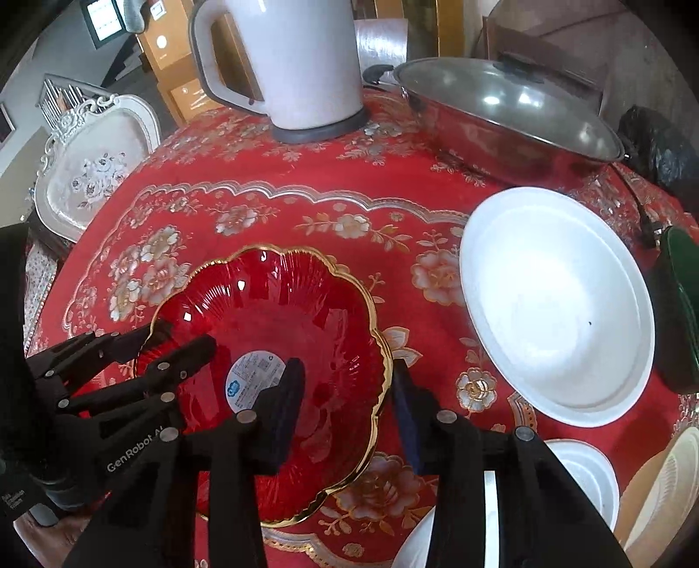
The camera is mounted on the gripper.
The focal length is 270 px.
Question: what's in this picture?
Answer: A black gripper is over a table with a red floral tablecloth, holding or reaching around a gold-rimmed red dish, with white dishes, a lidded pan and a white jug-like appliance nearby.

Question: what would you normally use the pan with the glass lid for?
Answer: It's normally used for cooking food.

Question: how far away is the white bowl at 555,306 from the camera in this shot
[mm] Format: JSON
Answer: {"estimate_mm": 151}

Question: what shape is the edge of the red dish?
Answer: round with a scalloped, wavy edge

